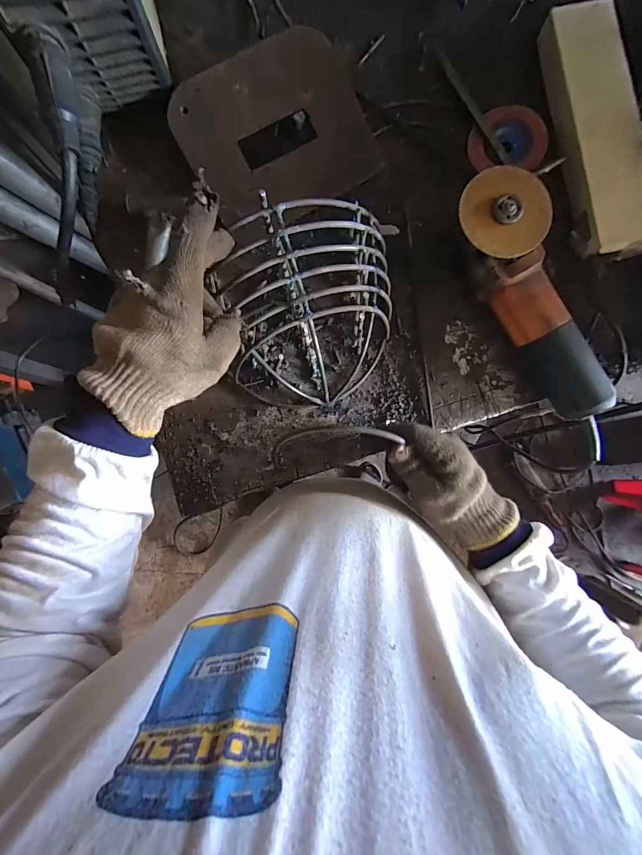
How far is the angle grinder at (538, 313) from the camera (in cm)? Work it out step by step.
Edge pixels: (488, 167), (572, 420)
Real size ≈ 30.7 cm
Apparent size = √((572 − 488)² + (420 − 167)²) = 267 px
Focal length ≈ 360 px
Depth = focal length × real size ÷ apparent size = 360 × 30.7 ÷ 267 = 41.4 cm
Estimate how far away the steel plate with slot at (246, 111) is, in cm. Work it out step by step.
Edge pixels: (193, 171), (355, 91)
Real size ≈ 21.8 cm
Apparent size = √((355 − 193)² + (171 − 91)²) = 181 px
Depth = focal length × real size ÷ apparent size = 360 × 21.8 ÷ 181 = 43.4 cm
